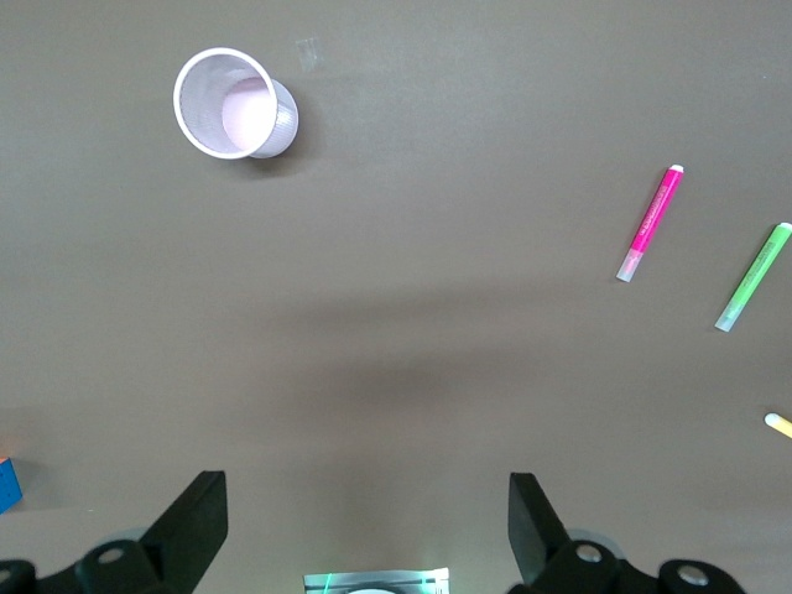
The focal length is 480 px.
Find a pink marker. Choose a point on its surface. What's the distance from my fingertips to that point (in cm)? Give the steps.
Where the fingertips would meet: pixel (369, 483), depth ≈ 16.4 cm
Pink marker: pixel (663, 194), depth ≈ 50.7 cm
Forward = object depth - fingertip depth = 50.7 - 16.4 = 34.3 cm
Right of the fingertips ≈ 29.1 cm
Down from the fingertips ≈ -17.7 cm
Straight-line distance = √(forward² + right² + down²) = √(34.3² + 29.1² + (-17.7)²) = 48.3 cm
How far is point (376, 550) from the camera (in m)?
0.638
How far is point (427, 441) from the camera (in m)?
0.595
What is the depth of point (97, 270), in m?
0.544
